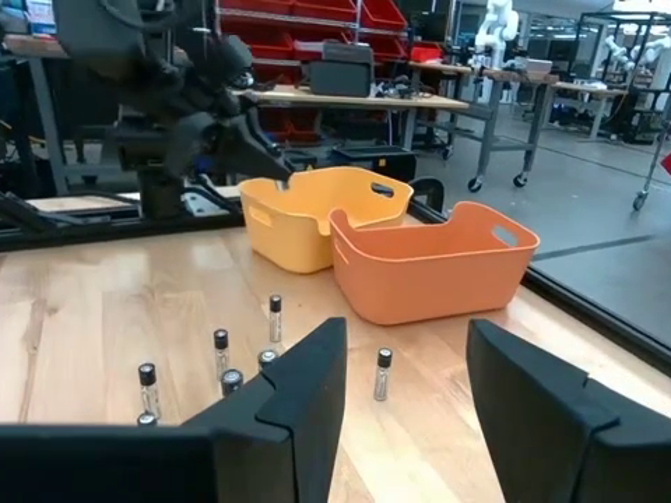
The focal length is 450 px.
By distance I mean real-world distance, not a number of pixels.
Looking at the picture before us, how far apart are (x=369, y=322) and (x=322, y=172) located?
0.914 ft

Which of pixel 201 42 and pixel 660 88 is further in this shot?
pixel 660 88

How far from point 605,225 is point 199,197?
3.37 meters

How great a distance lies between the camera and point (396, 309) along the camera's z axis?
1.415 feet

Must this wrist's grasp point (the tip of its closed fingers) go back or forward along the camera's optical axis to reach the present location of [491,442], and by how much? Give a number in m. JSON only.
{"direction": "back", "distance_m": 0.020}

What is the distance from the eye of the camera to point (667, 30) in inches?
200.72

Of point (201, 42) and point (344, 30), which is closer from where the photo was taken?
point (201, 42)

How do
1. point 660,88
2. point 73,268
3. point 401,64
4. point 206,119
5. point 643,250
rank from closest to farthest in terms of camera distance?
point 206,119, point 73,268, point 643,250, point 401,64, point 660,88

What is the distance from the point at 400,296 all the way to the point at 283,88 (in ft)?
9.52

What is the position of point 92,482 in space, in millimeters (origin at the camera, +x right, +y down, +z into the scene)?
(-20, 19, 38)

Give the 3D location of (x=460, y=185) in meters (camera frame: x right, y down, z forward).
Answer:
(1.047, -0.552, 3.734)

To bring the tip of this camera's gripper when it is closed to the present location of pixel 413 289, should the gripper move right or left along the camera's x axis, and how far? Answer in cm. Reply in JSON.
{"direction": "right", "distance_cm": 5.5}

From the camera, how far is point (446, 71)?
3785mm

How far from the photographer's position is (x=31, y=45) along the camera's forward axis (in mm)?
2047

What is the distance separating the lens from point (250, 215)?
0.54 m

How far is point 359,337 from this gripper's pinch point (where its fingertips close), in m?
0.32

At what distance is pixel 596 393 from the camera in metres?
0.07

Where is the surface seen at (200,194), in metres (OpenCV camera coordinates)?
(-0.195, -0.082, 0.680)

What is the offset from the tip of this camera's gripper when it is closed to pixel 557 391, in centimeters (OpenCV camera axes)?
(1.6, 0.2, -4.1)

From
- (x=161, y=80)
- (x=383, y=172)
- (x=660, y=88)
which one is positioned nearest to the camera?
(x=161, y=80)

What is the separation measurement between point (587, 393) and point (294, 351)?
5.0cm

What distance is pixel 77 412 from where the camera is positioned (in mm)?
327

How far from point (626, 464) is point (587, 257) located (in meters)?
3.05

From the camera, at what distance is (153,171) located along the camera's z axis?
582 mm

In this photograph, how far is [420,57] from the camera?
411.4 cm

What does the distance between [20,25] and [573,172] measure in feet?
15.13

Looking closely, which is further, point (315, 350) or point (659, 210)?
point (659, 210)
